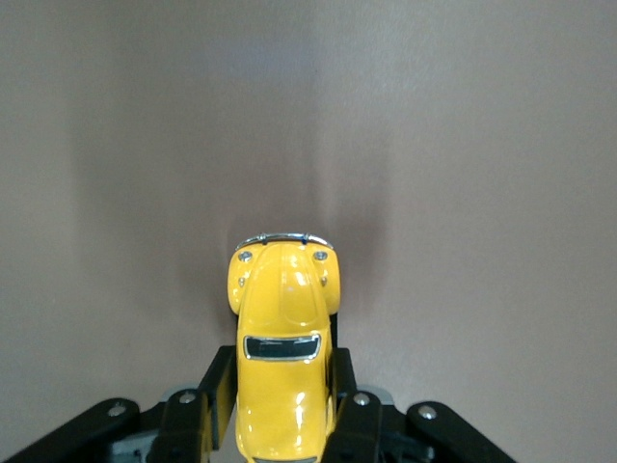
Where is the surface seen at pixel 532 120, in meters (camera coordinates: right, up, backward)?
(0.095, 0.048, -0.158)

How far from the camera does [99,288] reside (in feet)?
0.536

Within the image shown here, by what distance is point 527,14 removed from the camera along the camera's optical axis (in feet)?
0.501

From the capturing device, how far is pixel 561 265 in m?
0.164

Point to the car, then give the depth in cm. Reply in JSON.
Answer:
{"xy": [282, 347], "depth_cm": 13.9}

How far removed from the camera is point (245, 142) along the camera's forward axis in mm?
157

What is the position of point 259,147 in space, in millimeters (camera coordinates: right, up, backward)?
(-22, 36, -158)

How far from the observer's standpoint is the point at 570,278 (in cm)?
16.5

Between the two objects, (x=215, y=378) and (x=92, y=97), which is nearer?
(x=215, y=378)

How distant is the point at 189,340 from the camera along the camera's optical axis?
16.6 centimetres

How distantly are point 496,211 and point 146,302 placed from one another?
0.159 meters

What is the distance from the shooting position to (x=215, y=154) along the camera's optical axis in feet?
0.518

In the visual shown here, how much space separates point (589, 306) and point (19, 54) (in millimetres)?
268

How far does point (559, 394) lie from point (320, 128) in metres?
0.163

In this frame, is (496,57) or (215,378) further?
(496,57)

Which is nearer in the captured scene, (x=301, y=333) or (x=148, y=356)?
(x=301, y=333)

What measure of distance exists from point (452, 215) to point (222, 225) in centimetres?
10.0

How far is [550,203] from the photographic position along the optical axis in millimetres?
161
